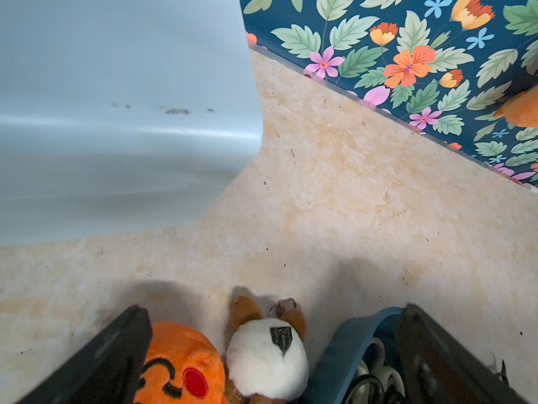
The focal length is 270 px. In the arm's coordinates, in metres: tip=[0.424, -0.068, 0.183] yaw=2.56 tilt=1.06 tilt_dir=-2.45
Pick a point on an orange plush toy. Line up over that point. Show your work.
Orange plush toy: at (182, 369)
Going straight down, the gripper lands at: (184, 324)
Offset right in the image ≈ -0.008 m
Offset up in the image ≈ -0.024 m
Image right, in the arm's axes = (cos(yaw), sin(yaw)) = (cos(2.56), sin(2.56)) = (-0.836, 0.549)
Image up, in the arm's axes = (-sin(yaw), cos(yaw)) = (-0.549, -0.836)
Move = offset right × image right + offset up × image up = -0.008 × (-0.836, 0.549) + (-0.024) × (-0.549, -0.836) = (0.020, 0.016) m
New position = tip + move = (0.424, -0.068) + (0.020, 0.016) = (0.444, -0.052) m
Distance to move = √(0.020² + 0.016²) = 0.026 m
Lined up before moving (within 0.02 m)? 0.026 ≥ 0.02, so no
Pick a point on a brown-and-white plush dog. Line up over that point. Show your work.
Brown-and-white plush dog: at (265, 357)
Going straight down, the gripper lands at: (184, 324)
Offset right in the image ≈ 0.058 m
Offset up in the image ≈ -0.021 m
Image right, in the arm's axes = (cos(yaw), sin(yaw)) = (cos(2.56), sin(2.56)) = (-0.836, 0.549)
Image up, in the arm's axes = (-sin(yaw), cos(yaw)) = (-0.549, -0.836)
Move = offset right × image right + offset up × image up = 0.058 × (-0.836, 0.549) + (-0.021) × (-0.549, -0.836) = (-0.037, 0.049) m
New position = tip + move = (0.424, -0.068) + (-0.037, 0.049) = (0.387, -0.019) m
Distance to move = √((-0.037)² + 0.049²) = 0.061 m
Lined up before moving (within 0.02 m)? 0.061 ≥ 0.02, so no
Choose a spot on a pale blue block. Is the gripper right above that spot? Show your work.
Pale blue block: at (74, 69)
Going straight down, the gripper lands at: (184, 324)
Offset right in the image ≈ -0.084 m
Offset up in the image ≈ 0.073 m
Image right, in the arm's axes = (cos(yaw), sin(yaw)) = (cos(2.56), sin(2.56)) = (-0.836, 0.549)
Image up, in the arm's axes = (-sin(yaw), cos(yaw)) = (-0.549, -0.836)
Move = offset right × image right + offset up × image up = -0.084 × (-0.836, 0.549) + 0.073 × (-0.549, -0.836) = (0.030, -0.107) m
New position = tip + move = (0.424, -0.068) + (0.030, -0.107) = (0.454, -0.175) m
Distance to move = √(0.030² + (-0.107)²) = 0.111 m
Lined up (within 0.02 m)? 0.111 ≥ 0.02, so no
